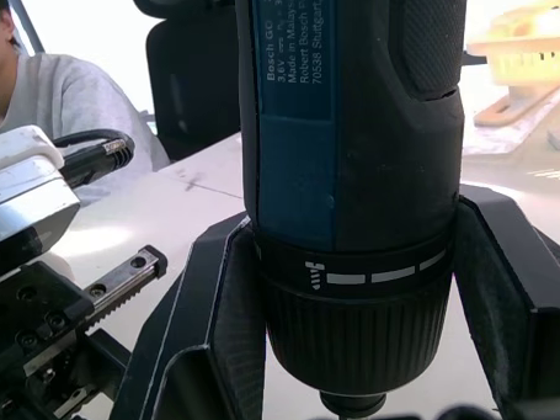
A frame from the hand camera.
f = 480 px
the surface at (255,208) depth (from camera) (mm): 82
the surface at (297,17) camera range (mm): 65
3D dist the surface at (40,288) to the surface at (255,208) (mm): 112
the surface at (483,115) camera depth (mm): 476
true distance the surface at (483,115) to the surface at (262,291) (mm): 453
